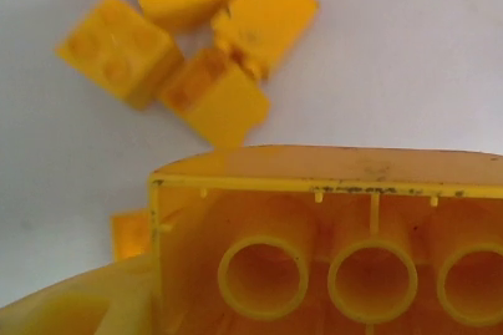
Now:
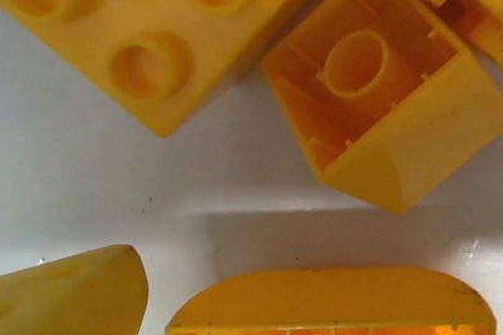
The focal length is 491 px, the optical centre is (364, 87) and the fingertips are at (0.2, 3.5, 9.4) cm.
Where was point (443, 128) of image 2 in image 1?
[235, 103]
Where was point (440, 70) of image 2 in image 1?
[228, 73]
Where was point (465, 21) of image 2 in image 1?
[240, 61]
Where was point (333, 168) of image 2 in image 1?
[188, 115]
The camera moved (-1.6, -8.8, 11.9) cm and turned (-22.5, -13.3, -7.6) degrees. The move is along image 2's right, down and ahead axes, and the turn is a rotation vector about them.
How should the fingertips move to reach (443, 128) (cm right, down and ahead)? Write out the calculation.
Match in image 1: (235, 103)
Lens distortion: small
Corrected for the turn = (235, 103) rotated by (22.5, 13.3, 7.6) degrees = (360, -106)
Disparity in y = -106 - 128 = -234 px
Pixels from centre = -106 - 87 = -193 px
Depth = (focal length * move down - pixels from centre * move ahead) / disparity = (491 * (-8.8) - (-193) * 11.9) / (-234) = (-4320.8 - (-2296.7)) / (-234) = -2024.1 / (-234) = 8.7 cm
Right of the camera = (x - centre x) * depth / focal length = (443 - 364) * 8.7 / 491 = 1.4 cm
Down from the camera = (y - centre y) * depth / focal length = (128 - 87) * 8.7 / 491 = 0.7 cm
From the fingertips = (right, down, depth) - fingertips = (1.4, 0.7, 8.7) - (0.2, 3.5, 9.4) = (1.2, -2.8, -0.7) cm
Between the fingers? no
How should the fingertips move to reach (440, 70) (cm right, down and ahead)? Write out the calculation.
Match in image 1: (228, 73)
Lens distortion: small
Corrected for the turn = (228, 73) rotated by (22.5, 13.3, 7.6) degrees = (356, -141)
Disparity in y = -141 - 70 = -211 px
Pixels from centre = -141 - 87 = -228 px
Depth = (focal length * move down - pixels from centre * move ahead) / disparity = (491 * (-8.8) - (-228) * 11.9) / (-211) = (-4320.8 - (-2713.2)) / (-211) = -1607.6 / (-211) = 7.6 cm
Right of the camera = (x - centre x) * depth / focal length = (440 - 364) * 7.6 / 491 = 1.2 cm
Down from the camera = (y - centre y) * depth / focal length = (70 - 87) * 7.6 / 491 = -0.3 cm
From the fingertips = (right, down, depth) - fingertips = (1.2, -0.3, 7.6) - (0.2, 3.5, 9.4) = (1.0, -3.8, -1.8) cm
Between the fingers? no
